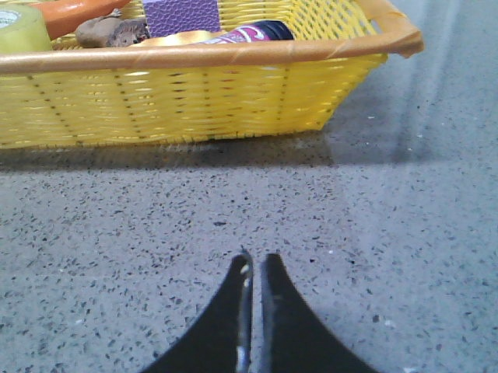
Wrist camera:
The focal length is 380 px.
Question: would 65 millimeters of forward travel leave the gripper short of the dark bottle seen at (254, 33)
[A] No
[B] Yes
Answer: [B]

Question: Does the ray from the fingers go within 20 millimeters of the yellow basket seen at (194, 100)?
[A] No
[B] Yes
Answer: [A]

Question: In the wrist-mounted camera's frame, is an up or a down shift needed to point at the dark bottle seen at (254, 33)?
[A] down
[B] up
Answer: [B]

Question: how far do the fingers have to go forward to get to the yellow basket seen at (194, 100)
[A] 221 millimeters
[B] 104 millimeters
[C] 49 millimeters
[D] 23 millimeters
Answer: [B]

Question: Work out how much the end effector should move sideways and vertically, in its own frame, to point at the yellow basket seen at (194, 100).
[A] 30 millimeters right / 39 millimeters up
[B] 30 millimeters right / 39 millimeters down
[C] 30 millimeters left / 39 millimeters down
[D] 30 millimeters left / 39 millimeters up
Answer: [D]

